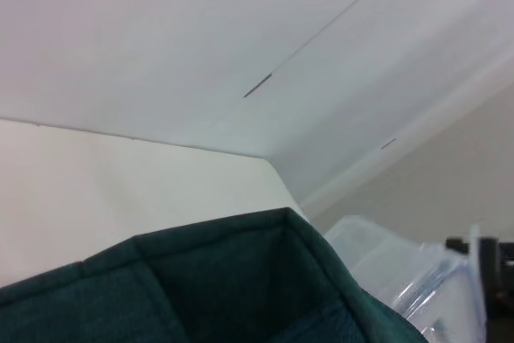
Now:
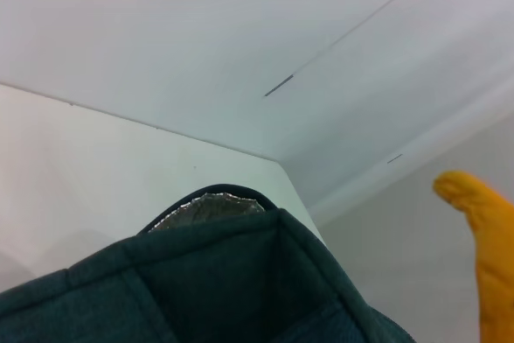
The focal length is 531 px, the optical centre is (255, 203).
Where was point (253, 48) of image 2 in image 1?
[226, 51]
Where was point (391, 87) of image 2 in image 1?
[377, 75]
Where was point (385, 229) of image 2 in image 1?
[382, 215]
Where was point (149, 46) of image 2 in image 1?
[112, 59]
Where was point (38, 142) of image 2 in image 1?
out of view
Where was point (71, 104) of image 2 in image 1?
[36, 124]
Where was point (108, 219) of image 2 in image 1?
[81, 245]
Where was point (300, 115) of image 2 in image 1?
[284, 111]
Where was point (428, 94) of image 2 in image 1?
[417, 79]
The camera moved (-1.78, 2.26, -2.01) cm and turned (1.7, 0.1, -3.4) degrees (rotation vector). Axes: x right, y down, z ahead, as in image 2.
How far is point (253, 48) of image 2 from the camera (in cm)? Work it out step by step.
Same point in image 1: (226, 51)
Lens distortion: small
Corrected for the turn = (226, 51) rotated by (-1.7, -0.1, 3.4) degrees = (234, 66)
Parallax in x = 234 − 253 = -19 px
Pixels from centre = 234 − 255 = -21 px
Depth = (focal length × move right − pixels from centre × move ahead) ÷ parallax = (531 × (-1.78) − (-21) × (-2.01)) ÷ (-19) = (-945.18 − 42.21) ÷ (-19) = -987.39 ÷ (-19) = 52.0 cm
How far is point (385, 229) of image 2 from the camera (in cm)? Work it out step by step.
Same point in image 1: (382, 215)
Lens distortion: small
Corrected for the turn = (382, 215) rotated by (-1.7, -0.1, 3.4) degrees = (380, 238)
Parallax in y = 238 − 229 = 9 px, too small to triangulate
Depth by eye ≈ 140.3 cm
